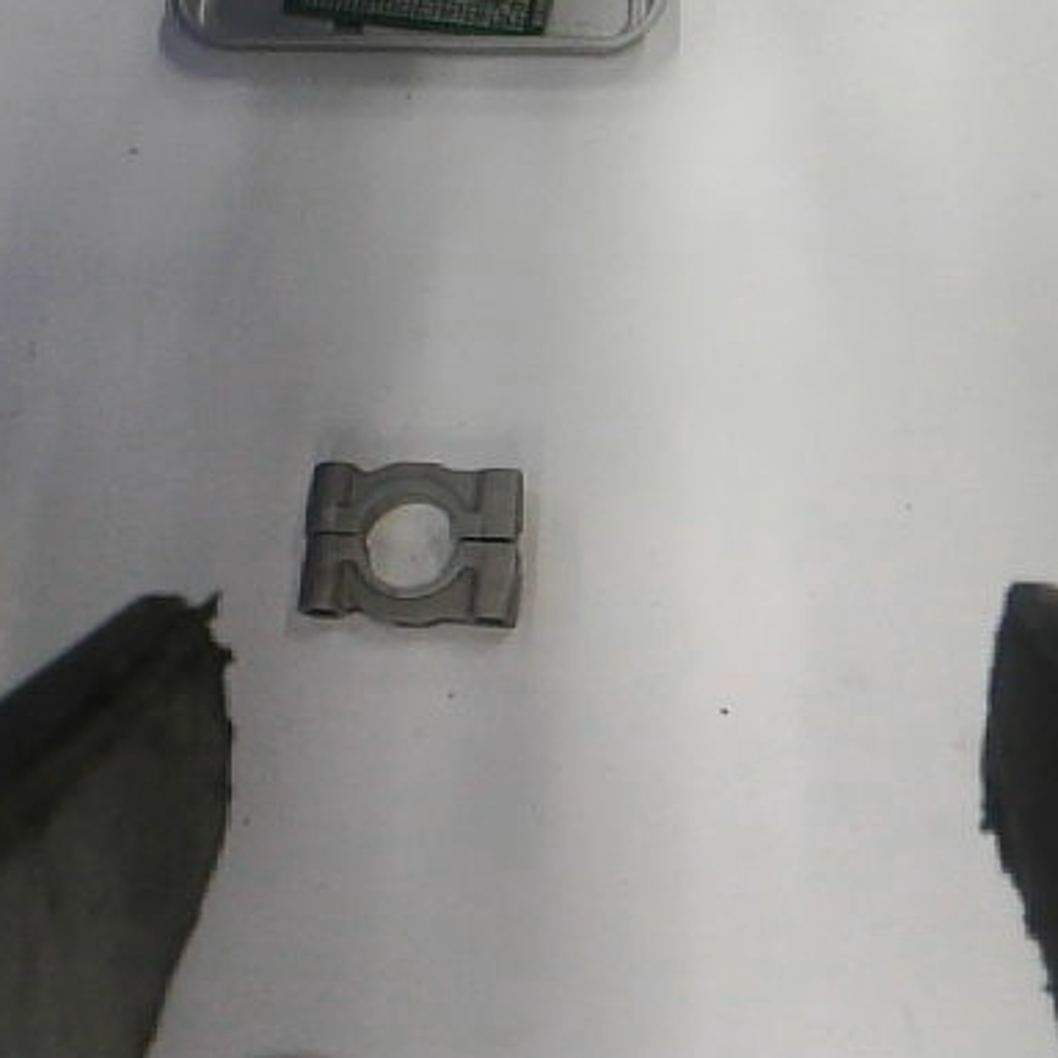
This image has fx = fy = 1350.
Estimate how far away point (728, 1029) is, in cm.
29.5
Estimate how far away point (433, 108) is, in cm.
39.8
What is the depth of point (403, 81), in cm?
40.2
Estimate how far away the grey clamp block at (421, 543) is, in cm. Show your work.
Physical size ≈ 5.2 cm
Edges: (306, 539), (515, 548)
Apparent size = √((515 - 306)² + (548 - 539)²) = 209 px
Depth = focal length · physical size / apparent size = 1350 · 5.2 / 209 = 33.6 cm
